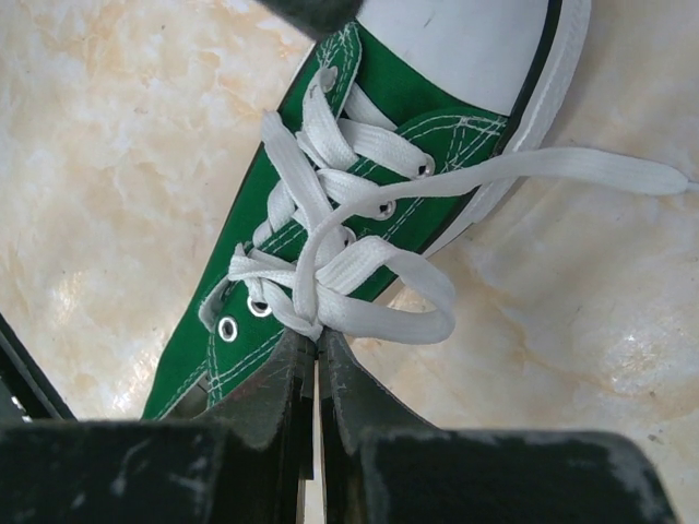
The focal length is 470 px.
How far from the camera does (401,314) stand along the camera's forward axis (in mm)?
132

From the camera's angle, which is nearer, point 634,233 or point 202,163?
point 634,233

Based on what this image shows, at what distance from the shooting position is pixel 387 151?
0.147 meters

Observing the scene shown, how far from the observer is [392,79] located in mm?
154

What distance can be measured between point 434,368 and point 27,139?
0.957ft

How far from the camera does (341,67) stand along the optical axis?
0.164m

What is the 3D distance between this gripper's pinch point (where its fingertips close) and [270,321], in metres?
0.018

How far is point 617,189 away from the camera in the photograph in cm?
17.1

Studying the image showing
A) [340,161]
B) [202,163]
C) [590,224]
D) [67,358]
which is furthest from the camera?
[67,358]

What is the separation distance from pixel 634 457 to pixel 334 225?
0.118 metres

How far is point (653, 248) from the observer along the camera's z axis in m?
0.169

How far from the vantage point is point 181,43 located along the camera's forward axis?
0.782ft

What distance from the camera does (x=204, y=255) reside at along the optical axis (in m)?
0.250

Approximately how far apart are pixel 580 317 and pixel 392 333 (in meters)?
0.090

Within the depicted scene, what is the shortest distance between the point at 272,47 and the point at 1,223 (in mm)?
245

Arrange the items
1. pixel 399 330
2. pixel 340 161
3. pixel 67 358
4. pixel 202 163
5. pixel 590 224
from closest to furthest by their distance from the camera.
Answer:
pixel 399 330 → pixel 340 161 → pixel 590 224 → pixel 202 163 → pixel 67 358

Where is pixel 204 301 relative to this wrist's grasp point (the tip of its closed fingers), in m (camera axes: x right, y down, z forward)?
(-0.041, -0.007, 0.019)

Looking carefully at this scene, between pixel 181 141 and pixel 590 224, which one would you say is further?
pixel 181 141

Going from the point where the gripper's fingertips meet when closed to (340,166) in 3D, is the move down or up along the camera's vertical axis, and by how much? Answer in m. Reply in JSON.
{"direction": "up", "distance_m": 0.052}

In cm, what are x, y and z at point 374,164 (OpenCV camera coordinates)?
(0.7, -3.1, 14.9)

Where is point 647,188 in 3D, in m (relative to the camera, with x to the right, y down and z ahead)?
(0.103, -0.026, 0.168)

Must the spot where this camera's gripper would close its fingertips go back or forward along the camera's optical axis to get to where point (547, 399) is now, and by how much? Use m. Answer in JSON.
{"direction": "forward", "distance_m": 0.042}

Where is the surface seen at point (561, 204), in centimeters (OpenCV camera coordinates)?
(7.9, -2.1, 17.9)

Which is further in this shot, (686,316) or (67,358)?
(67,358)

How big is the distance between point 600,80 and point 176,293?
0.731 ft

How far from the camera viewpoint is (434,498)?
0.031 m

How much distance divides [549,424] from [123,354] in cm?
24.0
